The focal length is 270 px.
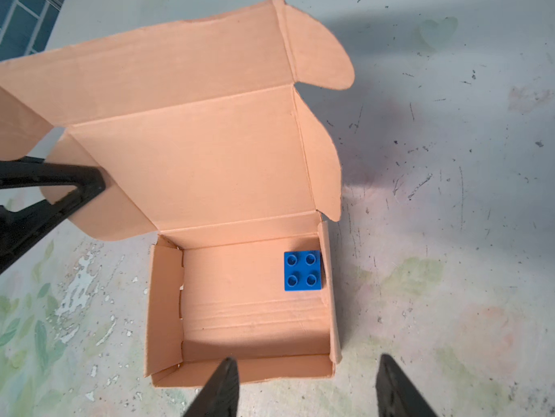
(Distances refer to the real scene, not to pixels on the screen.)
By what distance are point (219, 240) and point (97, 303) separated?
8.15 inches

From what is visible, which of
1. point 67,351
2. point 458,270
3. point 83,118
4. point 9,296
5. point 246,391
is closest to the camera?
point 83,118

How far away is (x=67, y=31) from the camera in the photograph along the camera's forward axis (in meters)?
0.583

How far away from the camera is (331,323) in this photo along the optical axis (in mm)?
209

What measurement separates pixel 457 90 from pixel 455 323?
0.189m

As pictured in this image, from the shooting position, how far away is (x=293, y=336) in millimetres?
247

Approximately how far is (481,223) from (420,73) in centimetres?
14.4

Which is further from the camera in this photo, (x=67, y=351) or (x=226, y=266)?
(x=67, y=351)

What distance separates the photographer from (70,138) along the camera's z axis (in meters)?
0.192

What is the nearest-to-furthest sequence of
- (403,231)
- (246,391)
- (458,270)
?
1. (458,270)
2. (403,231)
3. (246,391)

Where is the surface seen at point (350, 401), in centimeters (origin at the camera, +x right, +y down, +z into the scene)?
(6.1, 14.8, 21.6)

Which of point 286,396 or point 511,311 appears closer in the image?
point 511,311

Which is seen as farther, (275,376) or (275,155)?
(275,376)

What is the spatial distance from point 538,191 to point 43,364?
1.910ft

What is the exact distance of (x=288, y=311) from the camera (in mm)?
254

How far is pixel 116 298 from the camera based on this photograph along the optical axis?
35.8 cm

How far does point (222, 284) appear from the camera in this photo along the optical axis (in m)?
0.285

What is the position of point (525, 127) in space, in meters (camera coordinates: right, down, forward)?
(0.203, -0.063, 0.206)

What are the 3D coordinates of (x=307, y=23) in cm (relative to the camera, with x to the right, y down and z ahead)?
(1.4, -7.7, 12.3)

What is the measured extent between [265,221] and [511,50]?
0.849 feet

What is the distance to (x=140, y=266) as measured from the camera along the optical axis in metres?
0.353

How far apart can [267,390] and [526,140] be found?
298mm

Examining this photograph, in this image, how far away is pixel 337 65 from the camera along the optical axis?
0.138 metres
